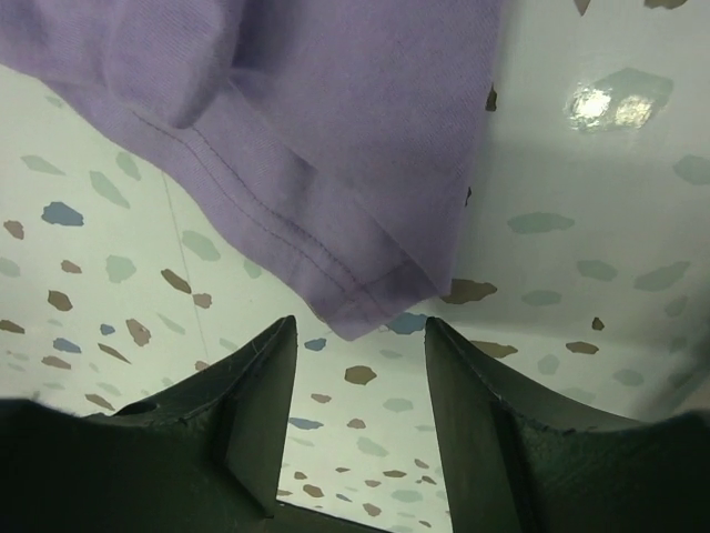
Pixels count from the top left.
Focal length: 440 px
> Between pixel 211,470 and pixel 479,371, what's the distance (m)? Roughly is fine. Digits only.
0.06
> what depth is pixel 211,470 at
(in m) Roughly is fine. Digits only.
0.07
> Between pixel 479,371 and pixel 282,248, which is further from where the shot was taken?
pixel 282,248
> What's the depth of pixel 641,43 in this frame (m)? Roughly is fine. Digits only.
0.09
